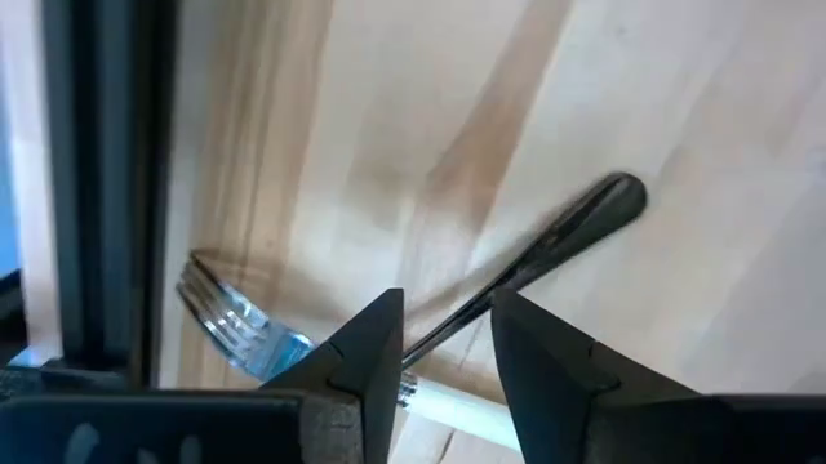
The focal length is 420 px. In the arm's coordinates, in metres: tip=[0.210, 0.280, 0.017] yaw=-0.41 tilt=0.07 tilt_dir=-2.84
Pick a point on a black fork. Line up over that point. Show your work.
Black fork: at (542, 251)
Going straight down, the gripper lands at: (452, 267)
Gap right in the image ≈ 0.028 m
Gap up in the image ≈ 0.007 m
Image right, in the arm's axes = (cos(yaw), sin(yaw)) = (cos(-0.41), sin(-0.41)) = (0.917, -0.399)
Image up, in the arm's axes = (-sin(yaw), cos(yaw)) = (0.399, 0.917)
Move = gap right × image right + gap up × image up = 0.028 × (0.917, -0.399) + 0.007 × (0.399, 0.917) = (0.028, -0.005) m
Goal = tip + move = (0.210, 0.280) + (0.028, -0.005) = (0.238, 0.275) m
Distance to move = √(0.028² + (-0.005)²) = 0.028 m
Lined up before moving (within 0.02 m)? 0.028 ≥ 0.02, so no
